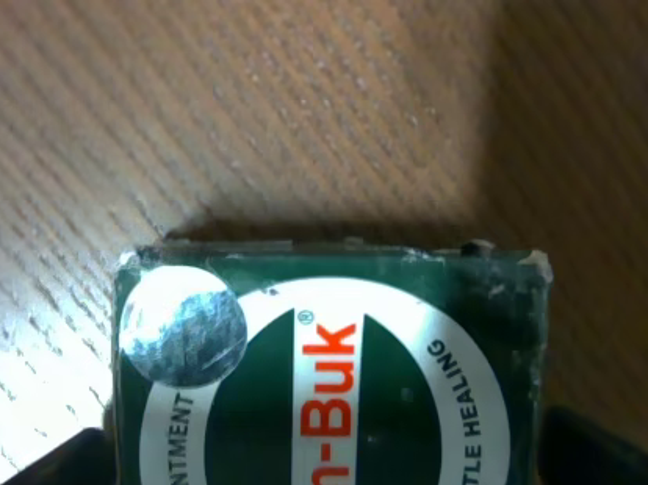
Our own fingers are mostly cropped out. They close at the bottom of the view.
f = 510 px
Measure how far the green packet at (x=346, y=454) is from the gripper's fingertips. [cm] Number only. 2.5
